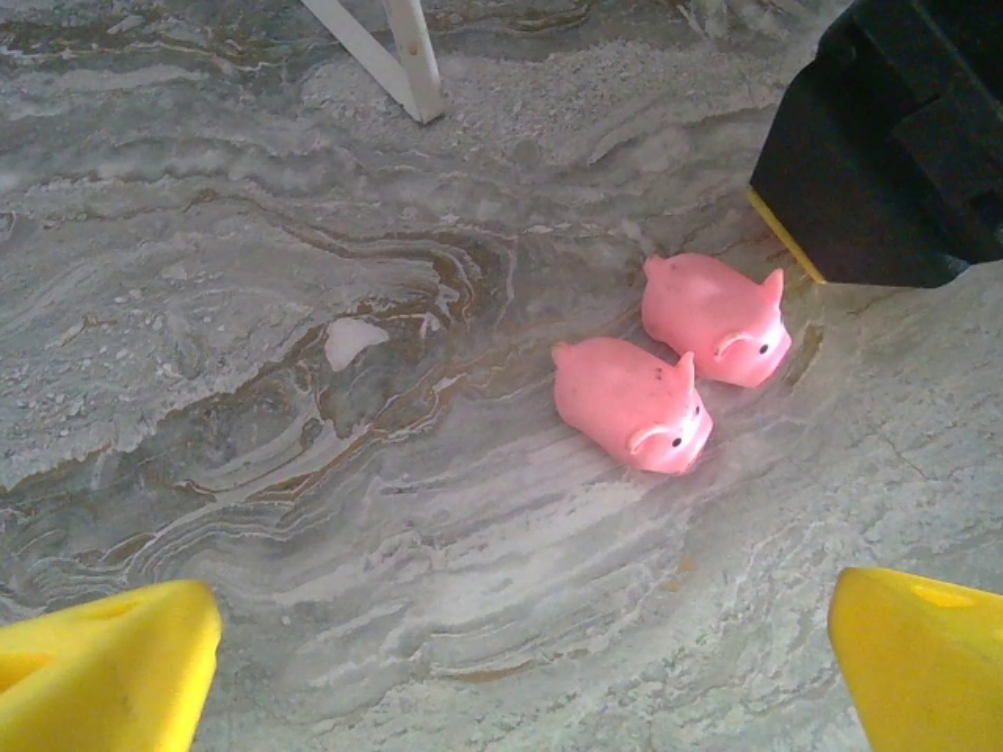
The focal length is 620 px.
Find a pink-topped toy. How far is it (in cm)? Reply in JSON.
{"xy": [709, 312], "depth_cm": 17.7}
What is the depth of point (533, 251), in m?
0.217
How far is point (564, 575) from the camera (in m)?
0.176
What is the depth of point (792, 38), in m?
0.245
